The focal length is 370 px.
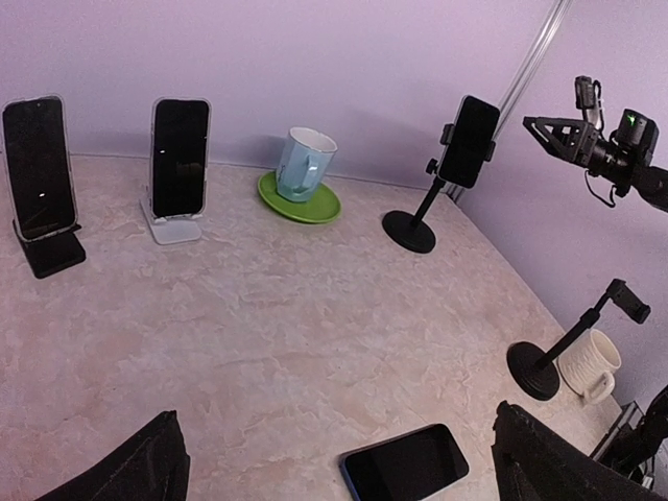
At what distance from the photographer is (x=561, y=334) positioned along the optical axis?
0.654 m

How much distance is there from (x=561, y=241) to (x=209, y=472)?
32.90 inches

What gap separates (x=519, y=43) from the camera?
73.1 centimetres

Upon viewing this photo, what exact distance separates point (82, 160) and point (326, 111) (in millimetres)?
457

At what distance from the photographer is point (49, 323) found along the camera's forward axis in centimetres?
29.0

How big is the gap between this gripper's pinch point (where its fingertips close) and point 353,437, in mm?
282

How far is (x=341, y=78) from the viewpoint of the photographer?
2.129 ft

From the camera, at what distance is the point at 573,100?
70.2cm

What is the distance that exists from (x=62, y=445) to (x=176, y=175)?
1.068 feet

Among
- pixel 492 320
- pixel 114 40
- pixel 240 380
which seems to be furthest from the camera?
pixel 492 320

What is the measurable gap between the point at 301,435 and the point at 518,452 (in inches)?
11.30

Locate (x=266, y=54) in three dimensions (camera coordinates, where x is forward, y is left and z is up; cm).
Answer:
(56.0, 11.7, 33.4)

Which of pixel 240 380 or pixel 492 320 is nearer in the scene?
pixel 240 380

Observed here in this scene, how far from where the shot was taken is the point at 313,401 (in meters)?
0.358

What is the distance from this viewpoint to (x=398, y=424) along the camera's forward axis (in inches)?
14.62

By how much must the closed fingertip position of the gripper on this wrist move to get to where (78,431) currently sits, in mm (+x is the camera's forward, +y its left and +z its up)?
(139, 219, -102)

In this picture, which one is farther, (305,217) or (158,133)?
(305,217)

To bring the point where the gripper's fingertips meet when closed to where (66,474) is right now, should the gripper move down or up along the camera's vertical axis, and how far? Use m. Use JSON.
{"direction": "down", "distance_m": 0.128}

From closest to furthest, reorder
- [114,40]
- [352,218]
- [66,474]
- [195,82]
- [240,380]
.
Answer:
[66,474] < [240,380] < [114,40] < [195,82] < [352,218]

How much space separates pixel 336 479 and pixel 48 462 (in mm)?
257

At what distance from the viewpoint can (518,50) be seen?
29.36 inches

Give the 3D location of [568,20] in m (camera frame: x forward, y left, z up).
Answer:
(0.673, -0.590, 0.584)

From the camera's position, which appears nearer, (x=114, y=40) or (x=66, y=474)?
(x=66, y=474)

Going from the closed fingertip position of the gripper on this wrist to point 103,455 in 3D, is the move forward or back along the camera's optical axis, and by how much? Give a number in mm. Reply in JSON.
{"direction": "forward", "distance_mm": 135}

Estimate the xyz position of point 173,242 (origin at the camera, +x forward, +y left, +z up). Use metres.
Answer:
(0.446, 0.208, 0.011)

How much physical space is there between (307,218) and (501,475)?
0.530 m

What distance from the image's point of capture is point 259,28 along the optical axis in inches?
20.55
